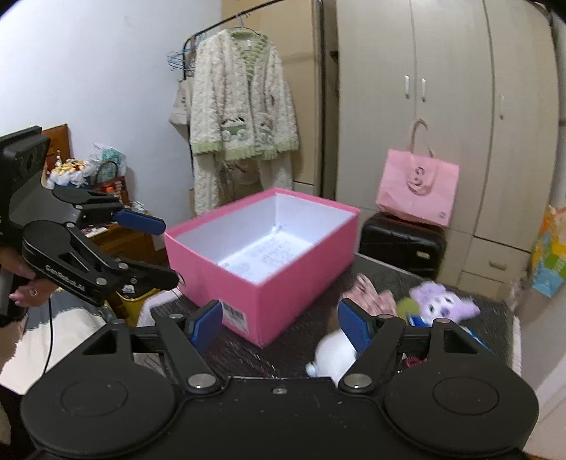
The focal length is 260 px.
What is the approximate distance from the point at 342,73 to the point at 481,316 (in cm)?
110.1

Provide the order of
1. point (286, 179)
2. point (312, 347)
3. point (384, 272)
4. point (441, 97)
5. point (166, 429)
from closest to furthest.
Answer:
1. point (166, 429)
2. point (312, 347)
3. point (384, 272)
4. point (441, 97)
5. point (286, 179)

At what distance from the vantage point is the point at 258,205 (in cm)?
54.6

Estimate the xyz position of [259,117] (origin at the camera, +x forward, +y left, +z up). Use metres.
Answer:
(1.141, 0.091, 0.606)

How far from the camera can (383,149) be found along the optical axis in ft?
3.397

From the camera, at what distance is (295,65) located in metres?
1.164

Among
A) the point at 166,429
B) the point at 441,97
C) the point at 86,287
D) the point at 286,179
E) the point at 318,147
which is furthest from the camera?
the point at 286,179

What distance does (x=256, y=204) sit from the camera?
0.543 metres

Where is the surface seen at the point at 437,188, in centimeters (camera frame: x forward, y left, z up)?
(87.1, -61.2, 22.3)

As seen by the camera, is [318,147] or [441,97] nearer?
[441,97]

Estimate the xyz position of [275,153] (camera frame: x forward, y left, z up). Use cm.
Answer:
(127.5, 2.0, 46.4)

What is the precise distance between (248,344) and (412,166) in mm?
940

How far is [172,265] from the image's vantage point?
0.408m

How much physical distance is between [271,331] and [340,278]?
0.627 feet

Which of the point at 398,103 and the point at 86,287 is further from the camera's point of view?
the point at 398,103

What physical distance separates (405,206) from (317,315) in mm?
755

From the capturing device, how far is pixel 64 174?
87.0 cm

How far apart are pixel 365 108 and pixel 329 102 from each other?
34.6 centimetres

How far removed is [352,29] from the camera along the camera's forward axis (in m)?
0.842

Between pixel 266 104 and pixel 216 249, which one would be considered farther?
pixel 266 104

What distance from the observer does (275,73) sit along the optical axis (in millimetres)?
1090

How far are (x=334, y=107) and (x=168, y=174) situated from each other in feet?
3.571

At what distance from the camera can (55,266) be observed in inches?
4.89
